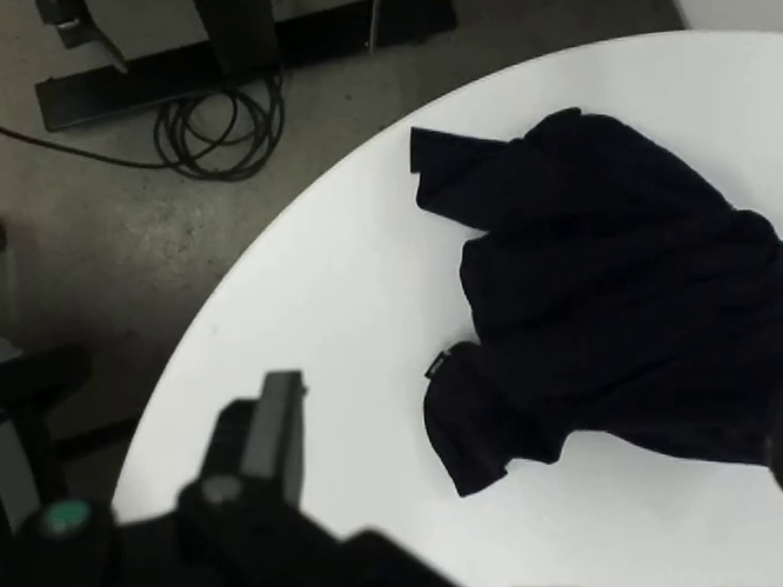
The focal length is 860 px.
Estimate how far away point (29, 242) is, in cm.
142.7
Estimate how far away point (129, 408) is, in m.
1.44
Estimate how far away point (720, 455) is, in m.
0.57
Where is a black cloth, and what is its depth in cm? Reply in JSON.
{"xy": [651, 318], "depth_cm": 52.7}
